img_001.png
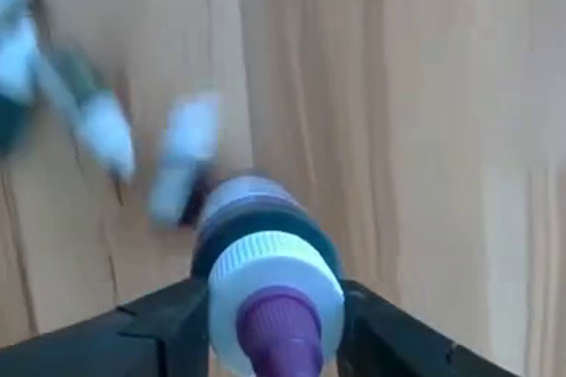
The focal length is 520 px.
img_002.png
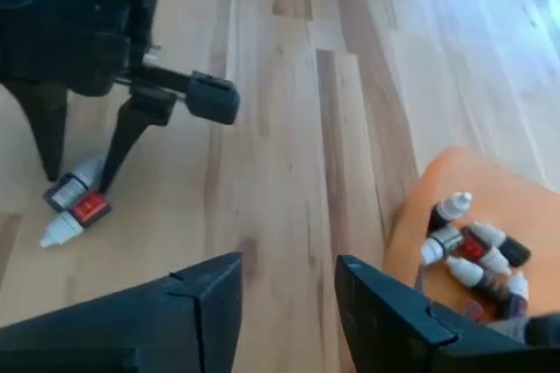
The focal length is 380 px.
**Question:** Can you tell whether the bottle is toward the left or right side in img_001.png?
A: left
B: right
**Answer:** A: left

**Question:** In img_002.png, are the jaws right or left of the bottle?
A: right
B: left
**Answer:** A: right

